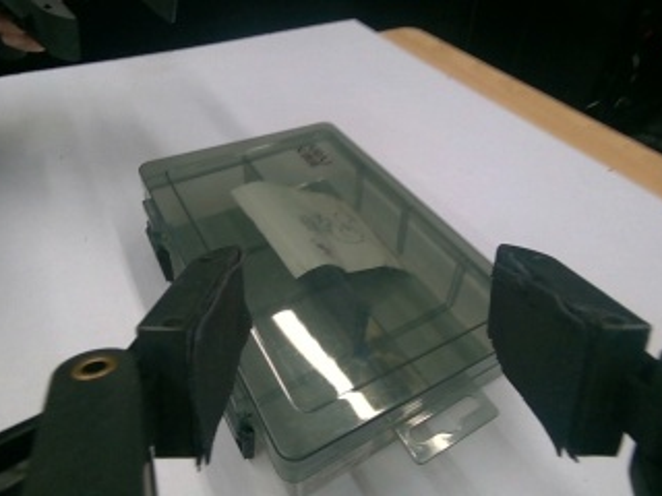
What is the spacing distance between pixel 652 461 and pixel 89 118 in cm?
45.3

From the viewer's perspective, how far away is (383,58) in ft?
1.702

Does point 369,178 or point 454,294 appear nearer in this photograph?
point 454,294

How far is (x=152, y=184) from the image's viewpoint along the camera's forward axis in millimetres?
261

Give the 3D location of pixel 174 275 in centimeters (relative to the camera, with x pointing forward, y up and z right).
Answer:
(25.5, -1.6, -8.9)

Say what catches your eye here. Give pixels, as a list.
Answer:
- box [315,280]

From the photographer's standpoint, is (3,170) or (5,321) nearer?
(5,321)

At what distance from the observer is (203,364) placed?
7.1 cm

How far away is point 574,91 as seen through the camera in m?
1.513

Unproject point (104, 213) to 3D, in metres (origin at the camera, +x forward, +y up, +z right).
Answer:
(0.310, 0.024, -0.157)

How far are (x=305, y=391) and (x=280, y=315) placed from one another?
0.161ft

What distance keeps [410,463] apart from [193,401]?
0.158 metres

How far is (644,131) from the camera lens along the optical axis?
67.18 inches

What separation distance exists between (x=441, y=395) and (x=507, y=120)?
323 mm

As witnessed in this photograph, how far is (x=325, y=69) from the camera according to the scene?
0.492 meters

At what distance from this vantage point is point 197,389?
69 millimetres

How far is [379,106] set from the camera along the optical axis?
1.424 feet

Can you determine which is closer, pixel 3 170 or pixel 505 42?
pixel 3 170
